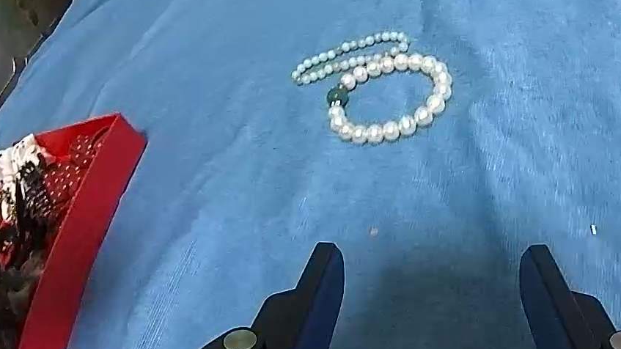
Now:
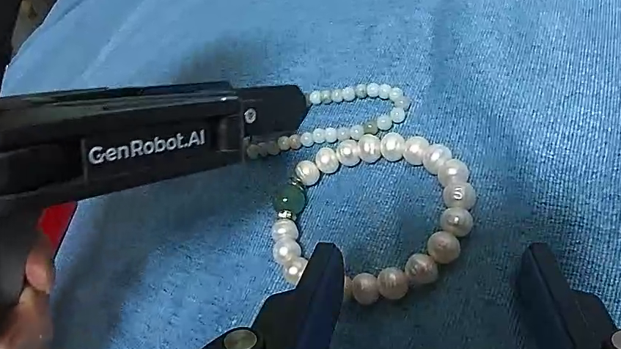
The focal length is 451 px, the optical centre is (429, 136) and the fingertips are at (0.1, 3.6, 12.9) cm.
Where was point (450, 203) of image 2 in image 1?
[438, 84]
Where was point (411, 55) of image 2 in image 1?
[409, 14]
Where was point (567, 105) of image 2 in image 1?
[505, 31]
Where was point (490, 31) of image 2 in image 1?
out of view
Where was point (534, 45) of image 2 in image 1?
[486, 3]
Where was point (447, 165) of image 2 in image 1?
[435, 66]
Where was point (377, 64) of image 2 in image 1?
[386, 21]
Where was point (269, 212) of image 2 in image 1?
[323, 108]
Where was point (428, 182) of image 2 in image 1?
[424, 79]
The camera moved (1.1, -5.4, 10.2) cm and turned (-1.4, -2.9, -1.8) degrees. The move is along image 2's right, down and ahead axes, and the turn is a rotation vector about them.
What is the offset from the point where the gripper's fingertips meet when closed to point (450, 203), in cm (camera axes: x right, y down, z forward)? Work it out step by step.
Same point in image 1: (438, 84)
Lens distortion: small
With the camera's turn undone = (438, 84) rotated by (1.4, 2.9, 1.8) degrees = (463, 73)
Disparity in y = 73 - 203 = -130 px
Pixels from centre = 73 - 136 = -63 px
Depth = (focal length * move down - pixels from centre * move ahead) / disparity = (451 * (-5.4) - (-63) * 10.2) / (-130) = (-2435.4 - (-642.6)) / (-130) = -1792.8 / (-130) = 13.8 cm
Right of the camera = (x - centre x) * depth / focal length = (450 - 429) * 13.8 / 451 = 0.6 cm
Down from the camera = (y - centre y) * depth / focal length = (203 - 136) * 13.8 / 451 = 2.1 cm
Offset = (right, down, depth) - fingertips = (0.6, 2.1, 13.8) - (0.1, 3.6, 12.9) = (0.5, -1.5, 0.9) cm
Between the fingers? maybe
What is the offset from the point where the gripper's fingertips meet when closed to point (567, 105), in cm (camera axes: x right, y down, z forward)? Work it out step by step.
Same point in image 1: (505, 31)
Lens distortion: small
With the camera's turn undone = (505, 31) rotated by (1.4, 2.9, 1.8) degrees = (533, 21)
Disparity in y = 21 - 105 = -84 px
Pixels from centre = 21 - 136 = -115 px
Depth = (focal length * move down - pixels from centre * move ahead) / disparity = (451 * (-5.4) - (-115) * 10.2) / (-84) = (-2435.4 - (-1173)) / (-84) = -1262.4 / (-84) = 15.0 cm
Right of the camera ≈ 4.8 cm
Down from the camera ≈ -1.1 cm
Offset = (right, down, depth) - fingertips = (4.8, -1.1, 15.0) - (0.1, 3.6, 12.9) = (4.7, -4.7, 2.1) cm
Between the fingers? no
